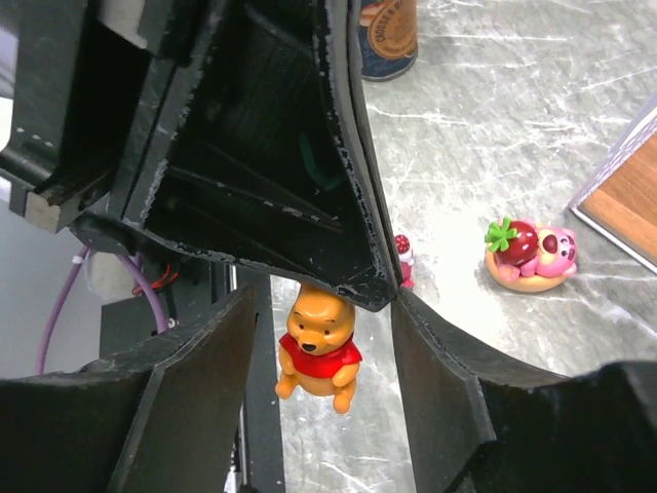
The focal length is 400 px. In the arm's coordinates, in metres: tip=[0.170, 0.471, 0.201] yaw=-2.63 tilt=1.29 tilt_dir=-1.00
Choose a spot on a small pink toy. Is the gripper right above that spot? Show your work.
Small pink toy: pixel (407, 249)
Going straight down, the gripper lands at: (321, 294)
Gap right in the picture: about 0.028 m
Gap up in the picture: about 0.067 m
Picture right, in the arm's axes = (cos(yaw), sin(yaw)) = (cos(-2.63), sin(-2.63)) = (-0.872, -0.490)
Picture up, in the arm's axes = (-sin(yaw), cos(yaw)) = (0.490, -0.872)
Move = gap right * picture right + gap up * picture up = 0.028 * (-0.872, -0.490) + 0.067 * (0.490, -0.872) = (0.008, -0.072) m
Goal = tip + move = (0.170, 0.471) + (0.008, -0.072) = (0.178, 0.399) m
Length of the move = sqrt(0.008^2 + (-0.072)^2) = 0.072 m
Lined up (within 0.02 m)? 0.072 >= 0.02, so no
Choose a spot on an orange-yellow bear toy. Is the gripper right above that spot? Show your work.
Orange-yellow bear toy: pixel (320, 358)
Going straight down, the gripper lands at: (321, 294)
Gap right in the picture: about -0.001 m
Gap up in the picture: about -0.022 m
Picture right, in the arm's axes = (cos(yaw), sin(yaw)) = (cos(-2.63), sin(-2.63)) = (-0.872, -0.490)
Picture up, in the arm's axes = (-sin(yaw), cos(yaw)) = (0.490, -0.872)
Move = gap right * picture right + gap up * picture up = -0.001 * (-0.872, -0.490) + (-0.022) * (0.490, -0.872) = (-0.010, 0.020) m
Goal = tip + move = (0.170, 0.471) + (-0.010, 0.020) = (0.160, 0.491) m
Length of the move = sqrt((-0.010)^2 + 0.020^2) = 0.022 m
Lined up (within 0.02 m)? 0.022 >= 0.02, so no
